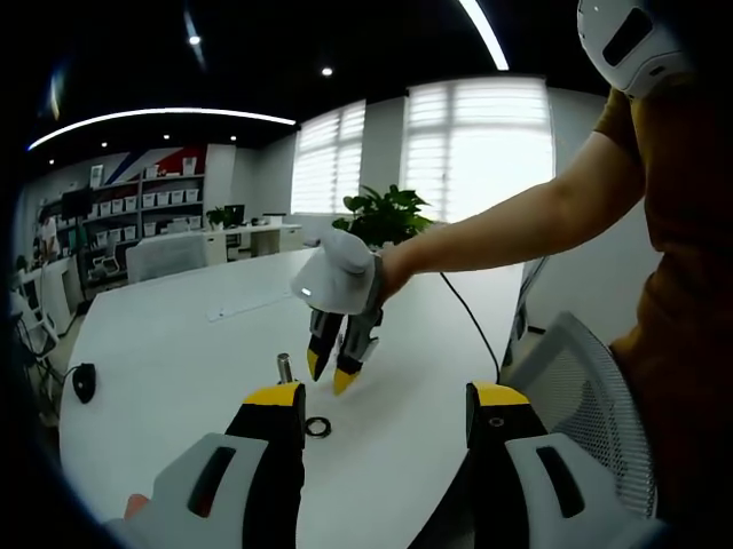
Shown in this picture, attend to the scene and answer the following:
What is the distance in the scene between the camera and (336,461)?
21.4cm

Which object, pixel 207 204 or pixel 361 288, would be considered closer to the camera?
pixel 361 288

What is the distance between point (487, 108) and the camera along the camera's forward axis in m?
1.821

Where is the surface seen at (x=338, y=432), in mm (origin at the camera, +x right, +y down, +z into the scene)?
(-48, 189, 257)

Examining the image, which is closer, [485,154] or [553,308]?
[553,308]

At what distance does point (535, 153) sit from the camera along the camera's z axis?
5.489ft

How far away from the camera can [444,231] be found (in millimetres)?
266

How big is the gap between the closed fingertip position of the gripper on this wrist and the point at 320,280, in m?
0.128

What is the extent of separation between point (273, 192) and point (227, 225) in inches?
82.92

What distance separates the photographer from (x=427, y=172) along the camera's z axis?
2396mm

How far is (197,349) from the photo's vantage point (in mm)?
370

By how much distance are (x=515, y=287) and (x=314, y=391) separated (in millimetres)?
965

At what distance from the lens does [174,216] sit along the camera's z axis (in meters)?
2.966

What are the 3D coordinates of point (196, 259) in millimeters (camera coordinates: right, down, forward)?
(-1045, -129, 1114)

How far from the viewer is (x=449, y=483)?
186mm

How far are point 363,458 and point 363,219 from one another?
0.878 meters

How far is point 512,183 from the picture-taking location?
1.896m

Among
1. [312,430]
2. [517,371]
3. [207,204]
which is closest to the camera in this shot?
[312,430]

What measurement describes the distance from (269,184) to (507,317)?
488.1 cm

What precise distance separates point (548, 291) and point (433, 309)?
1.731 metres

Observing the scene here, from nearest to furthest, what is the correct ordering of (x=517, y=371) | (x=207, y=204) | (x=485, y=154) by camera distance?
(x=517, y=371) < (x=485, y=154) < (x=207, y=204)

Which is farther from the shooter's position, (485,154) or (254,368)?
(485,154)

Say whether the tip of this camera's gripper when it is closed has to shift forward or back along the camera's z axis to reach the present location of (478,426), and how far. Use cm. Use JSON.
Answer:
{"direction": "back", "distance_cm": 4.0}

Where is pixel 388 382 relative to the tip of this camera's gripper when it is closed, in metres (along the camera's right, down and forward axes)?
(0.015, 0.103, 0.248)

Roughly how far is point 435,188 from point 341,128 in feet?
6.028

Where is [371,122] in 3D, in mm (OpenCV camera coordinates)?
(-74, -2046, 2650)

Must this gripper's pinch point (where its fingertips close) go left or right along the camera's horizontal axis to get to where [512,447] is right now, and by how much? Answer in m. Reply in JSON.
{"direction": "right", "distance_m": 0.039}
